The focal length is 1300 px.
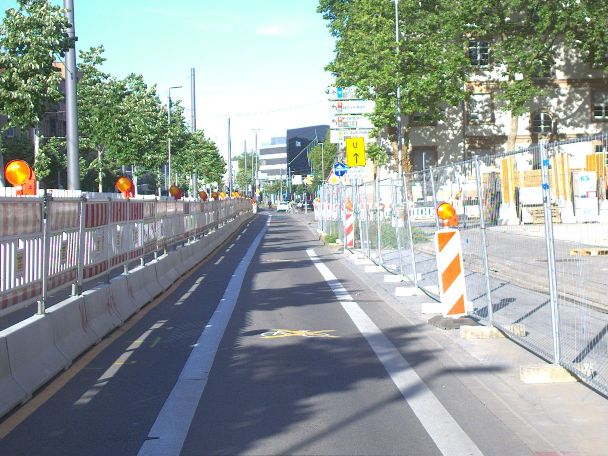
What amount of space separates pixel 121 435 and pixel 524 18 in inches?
2769

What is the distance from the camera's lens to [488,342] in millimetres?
14278

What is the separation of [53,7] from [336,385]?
62.9 feet

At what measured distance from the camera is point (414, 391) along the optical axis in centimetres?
1074

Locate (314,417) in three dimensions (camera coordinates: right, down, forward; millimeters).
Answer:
(76, 1367, 9456)

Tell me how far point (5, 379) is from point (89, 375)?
2195 millimetres

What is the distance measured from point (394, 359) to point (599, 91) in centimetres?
6623

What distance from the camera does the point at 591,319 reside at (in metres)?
16.4

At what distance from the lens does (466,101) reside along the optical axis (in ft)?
226

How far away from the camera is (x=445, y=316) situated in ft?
57.9

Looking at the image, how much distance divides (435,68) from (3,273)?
61659mm

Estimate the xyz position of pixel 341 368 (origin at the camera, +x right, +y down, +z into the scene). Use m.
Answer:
(0.35, 1.30, 12.17)

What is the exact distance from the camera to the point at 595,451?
8.26m

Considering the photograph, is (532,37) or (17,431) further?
(532,37)

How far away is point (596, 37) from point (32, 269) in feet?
213

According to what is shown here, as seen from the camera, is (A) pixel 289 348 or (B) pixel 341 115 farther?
(B) pixel 341 115

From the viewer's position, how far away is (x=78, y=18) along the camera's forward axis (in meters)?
32.8

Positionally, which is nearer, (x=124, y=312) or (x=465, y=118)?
(x=124, y=312)

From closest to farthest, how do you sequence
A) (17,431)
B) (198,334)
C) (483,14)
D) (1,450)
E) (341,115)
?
(1,450) → (17,431) → (198,334) → (341,115) → (483,14)

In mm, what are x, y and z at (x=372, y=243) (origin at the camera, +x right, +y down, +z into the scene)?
(1883, 412, 35469)

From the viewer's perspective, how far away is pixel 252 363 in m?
12.4

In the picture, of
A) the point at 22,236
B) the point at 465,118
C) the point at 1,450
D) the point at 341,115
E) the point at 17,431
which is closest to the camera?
the point at 1,450

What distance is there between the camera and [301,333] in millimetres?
15360
